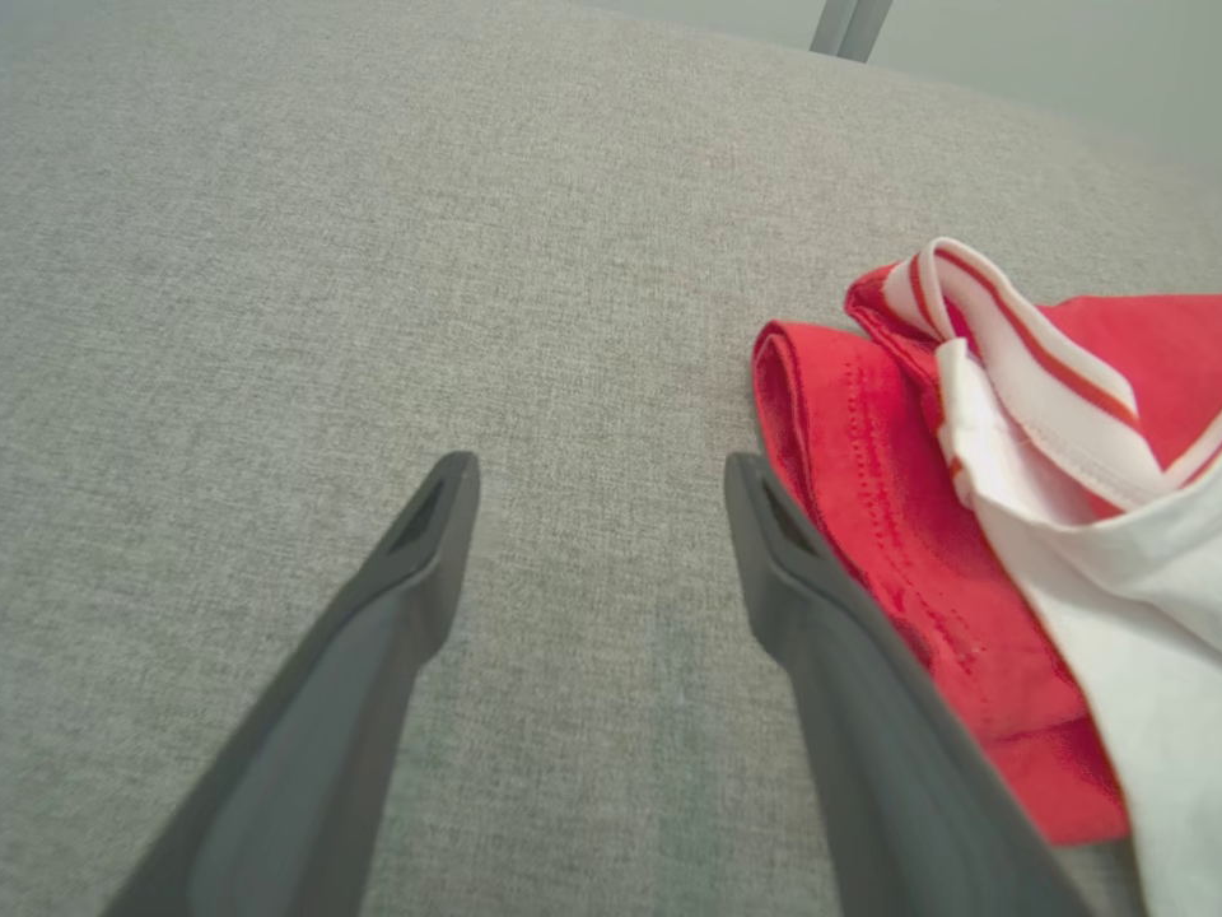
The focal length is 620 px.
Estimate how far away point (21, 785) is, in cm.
10.4
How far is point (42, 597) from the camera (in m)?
0.119
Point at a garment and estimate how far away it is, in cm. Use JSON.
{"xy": [852, 447], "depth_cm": 14.3}
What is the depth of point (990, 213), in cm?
24.0
